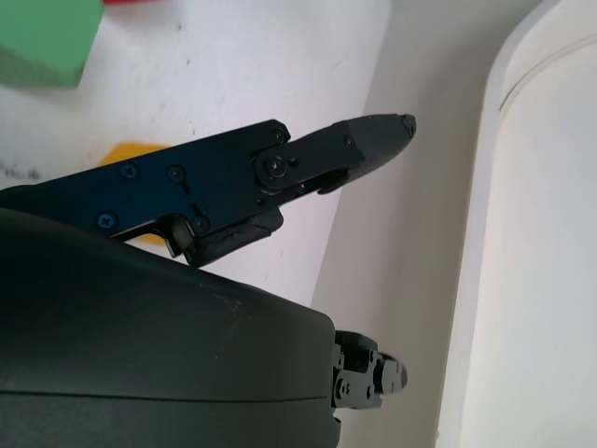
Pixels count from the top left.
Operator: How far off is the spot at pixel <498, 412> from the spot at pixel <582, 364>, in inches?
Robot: The direct distance between the spot at pixel <582, 364> and the spot at pixel <498, 412> works out to 6.4 inches.
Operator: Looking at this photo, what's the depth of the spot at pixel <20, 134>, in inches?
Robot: In this image, the depth of the spot at pixel <20, 134> is roughly 7.6 inches.
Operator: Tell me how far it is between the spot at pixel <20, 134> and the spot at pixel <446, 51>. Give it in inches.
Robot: Measured point to point, the spot at pixel <20, 134> and the spot at pixel <446, 51> are 38.5 inches apart.
